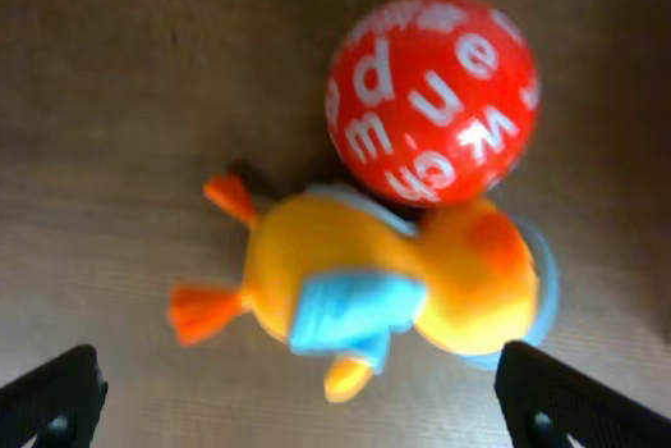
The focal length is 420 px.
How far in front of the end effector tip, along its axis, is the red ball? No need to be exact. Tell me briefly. 4 cm ahead.
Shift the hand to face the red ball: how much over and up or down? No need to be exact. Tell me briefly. I'd say 3 cm to the right and 6 cm up.
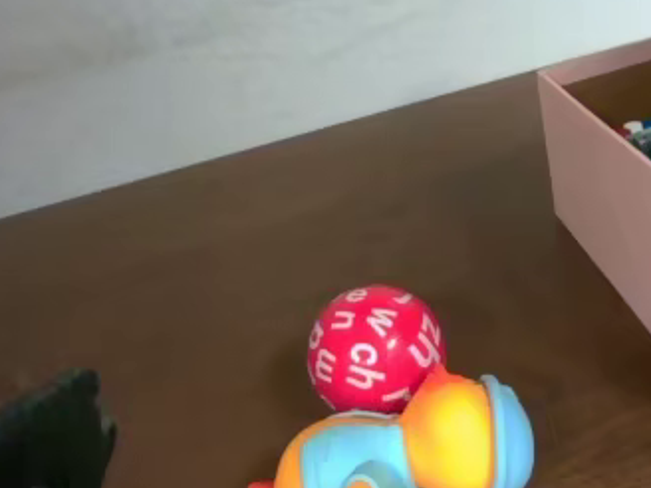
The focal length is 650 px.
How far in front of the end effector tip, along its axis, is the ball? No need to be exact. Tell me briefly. 15 cm ahead.
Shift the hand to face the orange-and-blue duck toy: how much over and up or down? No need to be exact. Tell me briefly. I'd say 1 cm to the right and 13 cm down.
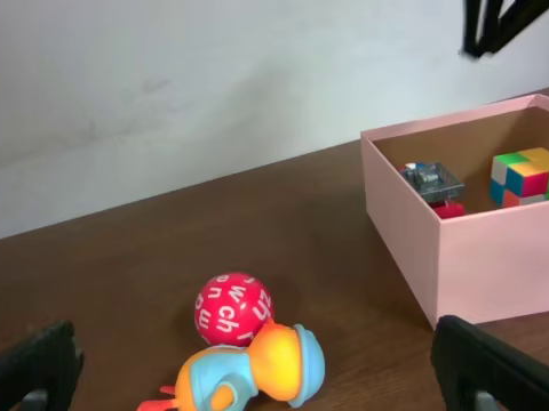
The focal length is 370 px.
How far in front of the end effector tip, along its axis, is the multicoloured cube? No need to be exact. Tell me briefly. 25 cm ahead.
